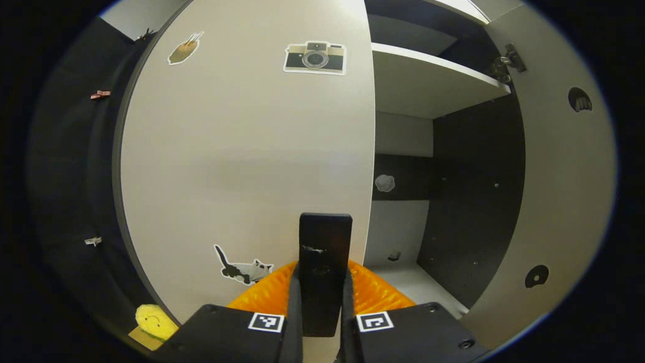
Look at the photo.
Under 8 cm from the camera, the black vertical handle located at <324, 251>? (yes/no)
no
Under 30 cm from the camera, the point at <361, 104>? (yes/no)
yes
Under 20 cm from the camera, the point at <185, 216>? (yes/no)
yes
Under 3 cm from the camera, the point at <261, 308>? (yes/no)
no
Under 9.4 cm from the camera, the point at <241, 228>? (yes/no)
no
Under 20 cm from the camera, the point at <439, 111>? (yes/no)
no
